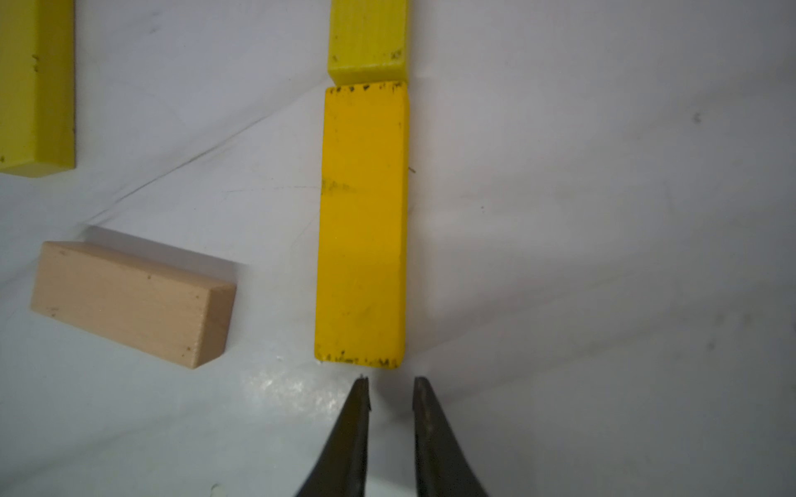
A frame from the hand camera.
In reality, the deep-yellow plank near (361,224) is 3.0 centimeters wide.
